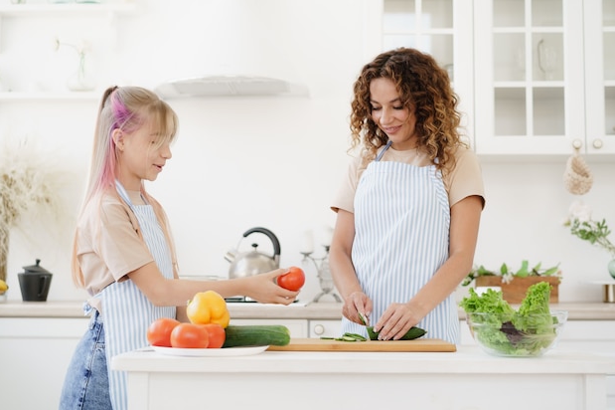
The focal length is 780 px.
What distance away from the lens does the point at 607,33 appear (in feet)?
9.89

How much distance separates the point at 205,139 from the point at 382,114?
4.92 ft

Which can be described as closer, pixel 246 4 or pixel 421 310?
pixel 421 310

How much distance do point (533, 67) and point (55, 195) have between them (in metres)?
2.00

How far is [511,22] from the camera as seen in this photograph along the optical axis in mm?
3025

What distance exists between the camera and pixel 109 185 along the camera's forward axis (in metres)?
1.78

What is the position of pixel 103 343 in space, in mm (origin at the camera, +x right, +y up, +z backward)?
(-442, -301, -1701)

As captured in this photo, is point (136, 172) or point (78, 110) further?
point (78, 110)

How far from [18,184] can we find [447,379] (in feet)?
7.80

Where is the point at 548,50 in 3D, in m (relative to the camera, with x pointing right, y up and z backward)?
(0.93, 0.59, -3.02)

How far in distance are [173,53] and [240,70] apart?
1.80 ft

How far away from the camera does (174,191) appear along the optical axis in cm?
334

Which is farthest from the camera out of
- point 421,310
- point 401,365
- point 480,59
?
point 480,59

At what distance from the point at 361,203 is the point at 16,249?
1908 mm

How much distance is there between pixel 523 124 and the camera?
298 cm

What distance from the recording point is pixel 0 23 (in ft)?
11.2

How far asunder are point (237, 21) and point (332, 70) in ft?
1.67

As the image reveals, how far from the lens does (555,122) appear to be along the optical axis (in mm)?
2978

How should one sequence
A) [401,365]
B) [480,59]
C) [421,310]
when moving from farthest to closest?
[480,59], [421,310], [401,365]

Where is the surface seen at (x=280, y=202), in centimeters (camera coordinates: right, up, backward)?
(-11, 1, -332)

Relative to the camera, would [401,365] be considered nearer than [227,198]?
Yes

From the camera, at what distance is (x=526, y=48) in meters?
3.01

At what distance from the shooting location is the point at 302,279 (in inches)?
65.5
